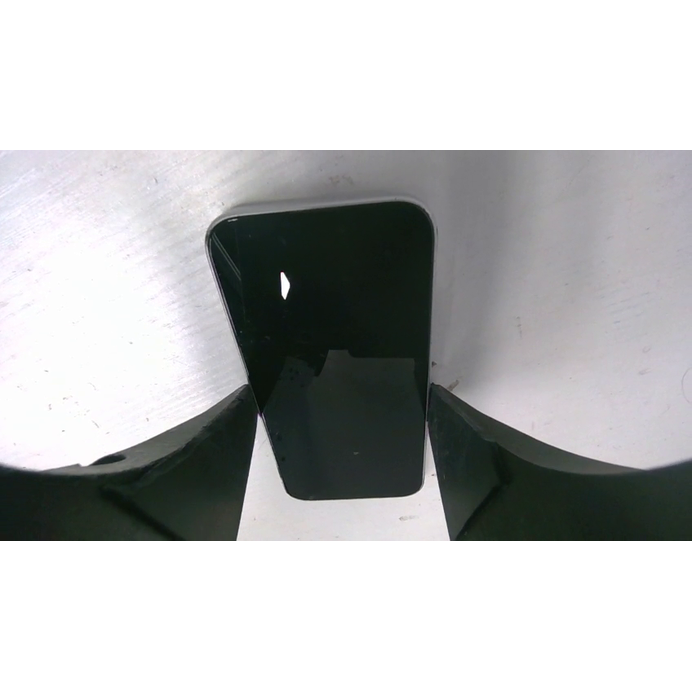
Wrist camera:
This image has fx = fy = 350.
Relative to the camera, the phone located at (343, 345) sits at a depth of 12.4 centimetres.
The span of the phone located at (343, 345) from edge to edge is 6.7 centimetres.
